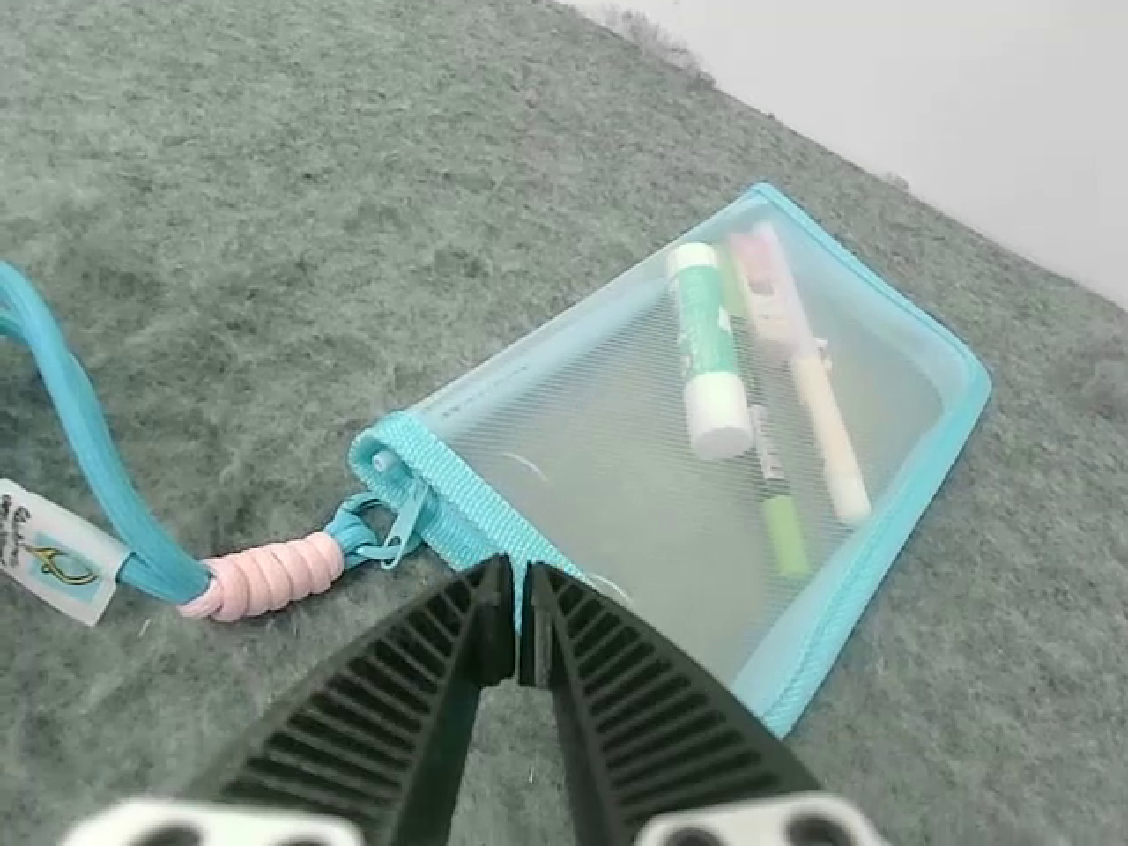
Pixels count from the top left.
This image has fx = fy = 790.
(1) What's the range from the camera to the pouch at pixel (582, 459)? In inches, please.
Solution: I'd estimate 10.7 in.
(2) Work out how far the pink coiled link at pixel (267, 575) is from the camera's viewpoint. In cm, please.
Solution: Around 20.2 cm.
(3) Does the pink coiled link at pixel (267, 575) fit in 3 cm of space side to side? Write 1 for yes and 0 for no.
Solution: 1
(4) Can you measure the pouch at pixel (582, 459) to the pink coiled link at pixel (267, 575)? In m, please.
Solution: Around 0.109 m, point to point.
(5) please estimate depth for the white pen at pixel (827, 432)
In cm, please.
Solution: 31.4 cm from the camera.
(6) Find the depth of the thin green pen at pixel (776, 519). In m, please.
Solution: Approximately 0.281 m.
